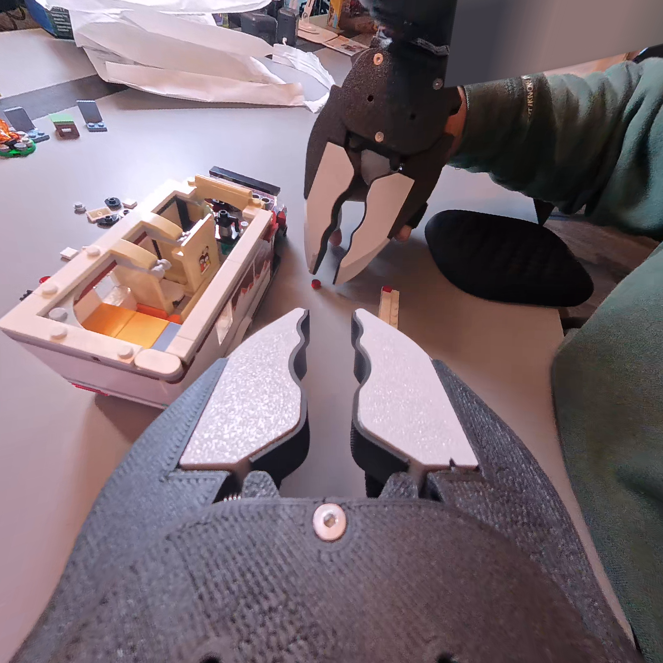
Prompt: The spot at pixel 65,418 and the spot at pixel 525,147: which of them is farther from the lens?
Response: spot at pixel 525,147

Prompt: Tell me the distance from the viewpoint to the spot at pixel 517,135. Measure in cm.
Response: 24.1

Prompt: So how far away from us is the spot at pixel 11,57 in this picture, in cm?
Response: 33.2

